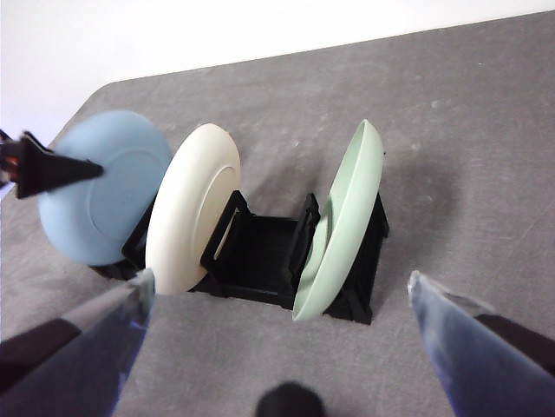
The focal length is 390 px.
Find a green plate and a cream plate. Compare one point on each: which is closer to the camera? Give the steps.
Green plate: pixel (342, 226), depth ≈ 27.1 cm
Cream plate: pixel (190, 208), depth ≈ 35.1 cm
Depths: 27.1 < 35.1
Answer: green plate
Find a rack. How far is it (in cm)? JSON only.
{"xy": [259, 252], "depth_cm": 50.1}
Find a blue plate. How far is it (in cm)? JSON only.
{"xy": [105, 187], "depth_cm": 43.2}
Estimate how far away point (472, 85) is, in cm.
55.5
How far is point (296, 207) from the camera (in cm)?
53.7
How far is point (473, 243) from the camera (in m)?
0.413
